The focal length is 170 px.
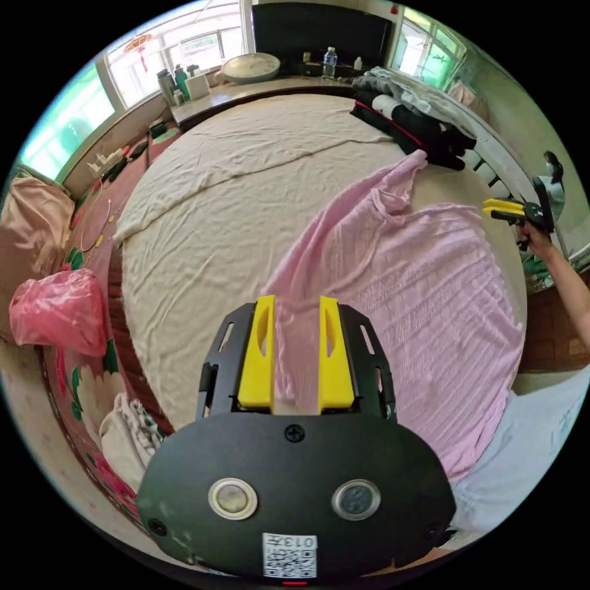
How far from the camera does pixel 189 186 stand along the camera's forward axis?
268 mm

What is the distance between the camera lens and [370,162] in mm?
297

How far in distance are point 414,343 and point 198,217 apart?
40.2cm

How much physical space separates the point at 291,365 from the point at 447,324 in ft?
0.841

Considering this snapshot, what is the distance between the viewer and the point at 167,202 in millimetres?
260

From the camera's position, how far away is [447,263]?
243 mm

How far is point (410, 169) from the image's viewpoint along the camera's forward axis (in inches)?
10.98

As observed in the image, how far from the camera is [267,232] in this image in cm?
24.8

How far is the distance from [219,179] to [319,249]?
9.86 inches

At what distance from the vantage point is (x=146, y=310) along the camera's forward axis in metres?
0.216

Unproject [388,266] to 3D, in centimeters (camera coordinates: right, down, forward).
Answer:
(13.5, -4.9, 23.9)

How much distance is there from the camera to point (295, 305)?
214mm

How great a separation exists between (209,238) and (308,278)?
171 millimetres

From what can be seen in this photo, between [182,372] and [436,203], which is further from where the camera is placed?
[436,203]

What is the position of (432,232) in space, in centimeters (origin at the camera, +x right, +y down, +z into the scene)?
(26.2, -13.0, 26.2)

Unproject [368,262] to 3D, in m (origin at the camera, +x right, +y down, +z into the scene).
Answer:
(0.103, -0.053, 0.240)

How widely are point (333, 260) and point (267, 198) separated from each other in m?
0.157

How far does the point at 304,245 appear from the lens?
225mm

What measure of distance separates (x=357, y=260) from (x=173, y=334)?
292 mm
